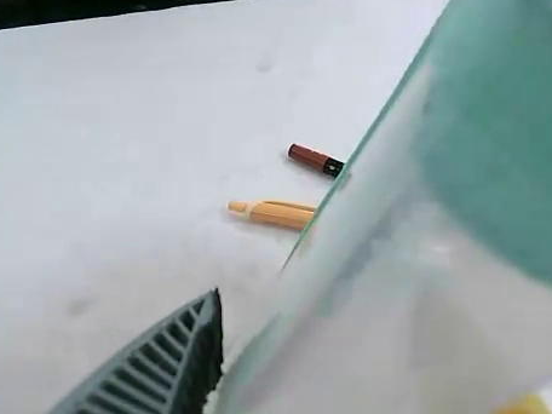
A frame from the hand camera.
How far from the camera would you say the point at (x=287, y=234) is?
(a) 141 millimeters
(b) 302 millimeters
(b)

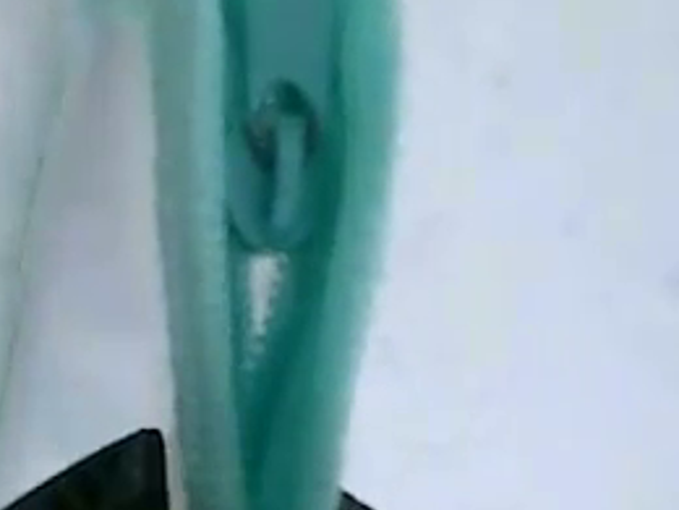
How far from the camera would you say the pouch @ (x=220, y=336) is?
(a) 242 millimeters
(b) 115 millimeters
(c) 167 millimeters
(b)

